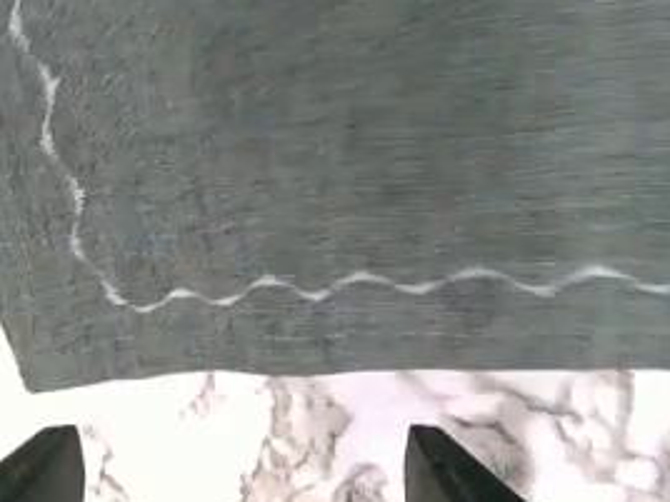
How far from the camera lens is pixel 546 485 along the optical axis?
228 mm

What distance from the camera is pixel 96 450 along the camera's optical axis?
0.236 meters

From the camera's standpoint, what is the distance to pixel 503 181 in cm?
18.8

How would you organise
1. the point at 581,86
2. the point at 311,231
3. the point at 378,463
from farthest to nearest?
1. the point at 378,463
2. the point at 311,231
3. the point at 581,86

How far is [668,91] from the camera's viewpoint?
0.579ft

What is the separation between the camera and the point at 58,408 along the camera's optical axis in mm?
230

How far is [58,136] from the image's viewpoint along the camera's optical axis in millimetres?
192

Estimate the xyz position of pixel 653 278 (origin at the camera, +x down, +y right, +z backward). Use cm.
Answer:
(0.6, 6.2, -19.6)

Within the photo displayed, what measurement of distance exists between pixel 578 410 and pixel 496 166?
0.063 m

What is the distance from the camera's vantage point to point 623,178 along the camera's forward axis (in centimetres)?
18.6

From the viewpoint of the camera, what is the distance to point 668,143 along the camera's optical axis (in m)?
0.181

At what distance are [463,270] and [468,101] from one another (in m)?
0.036

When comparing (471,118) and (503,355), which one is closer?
(471,118)

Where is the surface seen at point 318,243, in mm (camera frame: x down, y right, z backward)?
(-1, -3, -199)

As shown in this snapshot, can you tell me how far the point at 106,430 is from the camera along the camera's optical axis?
233 mm

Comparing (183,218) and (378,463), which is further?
(378,463)

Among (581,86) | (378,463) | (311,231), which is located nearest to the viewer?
(581,86)

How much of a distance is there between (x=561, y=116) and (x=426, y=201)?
30 mm

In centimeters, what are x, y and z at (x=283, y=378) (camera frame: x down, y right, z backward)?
(2.9, -1.2, -21.9)

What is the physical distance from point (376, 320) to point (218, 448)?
5.4cm

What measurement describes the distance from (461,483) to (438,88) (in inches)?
3.40

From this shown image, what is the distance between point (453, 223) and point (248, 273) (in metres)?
0.044

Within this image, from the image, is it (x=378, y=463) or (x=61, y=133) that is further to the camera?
(x=378, y=463)
